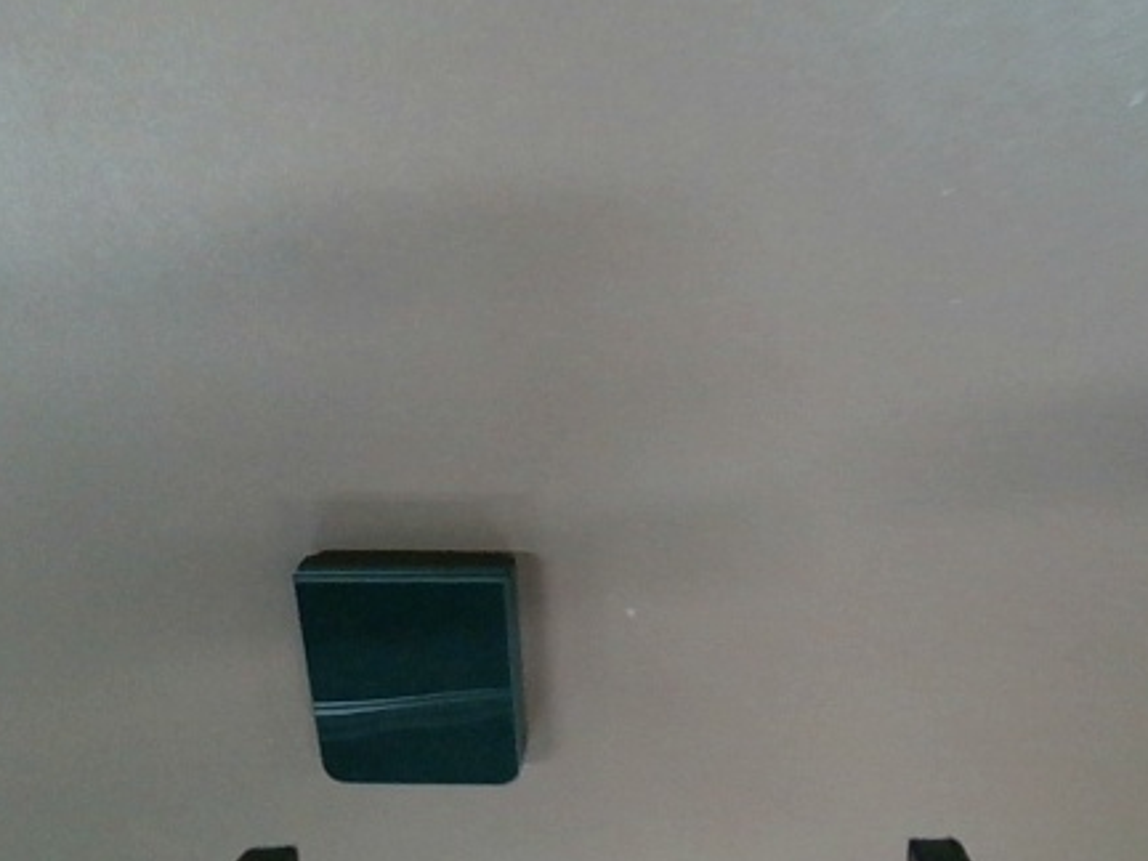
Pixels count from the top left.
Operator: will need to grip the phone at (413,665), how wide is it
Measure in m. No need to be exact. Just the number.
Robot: 0.07
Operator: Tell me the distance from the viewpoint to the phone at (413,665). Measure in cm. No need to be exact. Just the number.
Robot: 34
